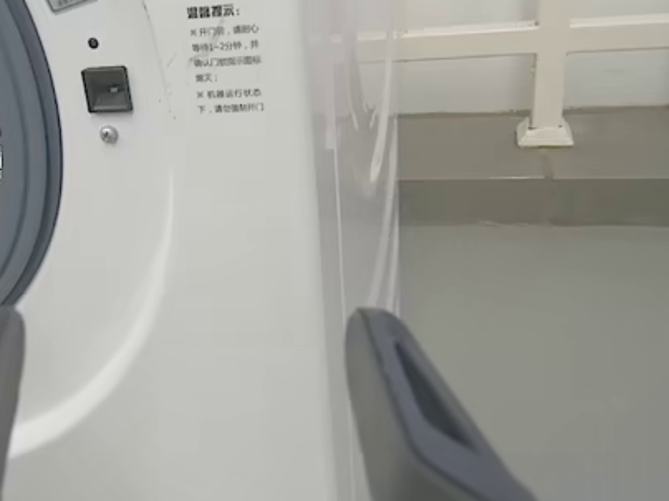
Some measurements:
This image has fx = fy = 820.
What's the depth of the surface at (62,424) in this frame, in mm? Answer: about 423 millimetres
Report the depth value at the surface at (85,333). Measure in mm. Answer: about 404 millimetres
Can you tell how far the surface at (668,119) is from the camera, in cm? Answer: about 113.7 centimetres
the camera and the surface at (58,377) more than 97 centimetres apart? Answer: nope
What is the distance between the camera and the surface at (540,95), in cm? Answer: about 104.6 centimetres
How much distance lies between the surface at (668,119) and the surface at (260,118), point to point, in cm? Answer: about 94.3 centimetres
